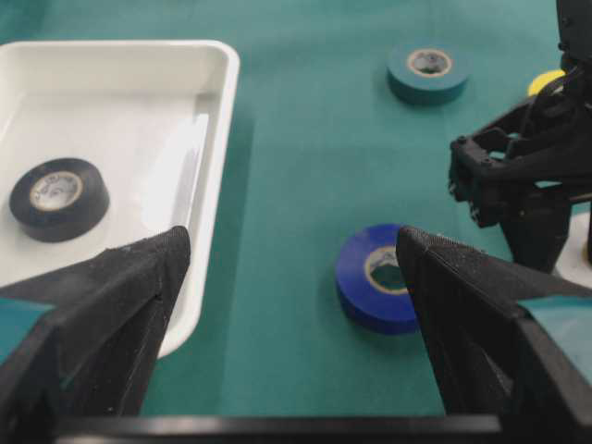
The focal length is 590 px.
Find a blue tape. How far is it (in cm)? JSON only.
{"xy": [381, 309], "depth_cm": 36.8}
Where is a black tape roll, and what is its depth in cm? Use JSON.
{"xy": [60, 199], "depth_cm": 43.6}
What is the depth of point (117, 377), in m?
0.128
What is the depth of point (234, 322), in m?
0.388
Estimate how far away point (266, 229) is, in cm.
43.4
